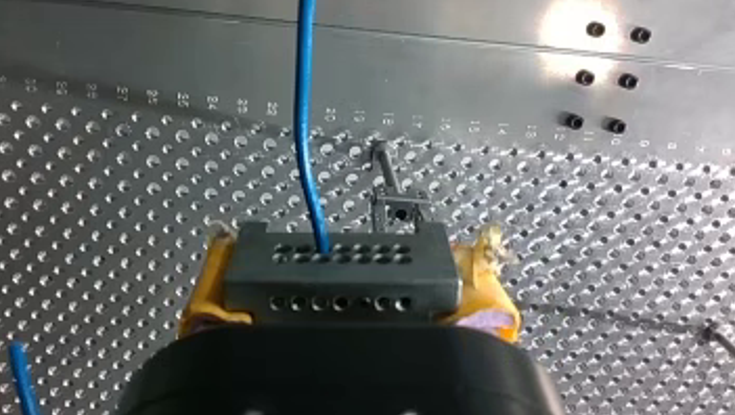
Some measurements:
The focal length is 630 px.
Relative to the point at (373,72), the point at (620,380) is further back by 10.0 centimetres.
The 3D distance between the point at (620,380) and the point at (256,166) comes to 36.0 centimetres.
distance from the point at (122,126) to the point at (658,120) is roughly 38.8 centimetres
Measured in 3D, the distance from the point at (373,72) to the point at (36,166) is 25.9 centimetres.
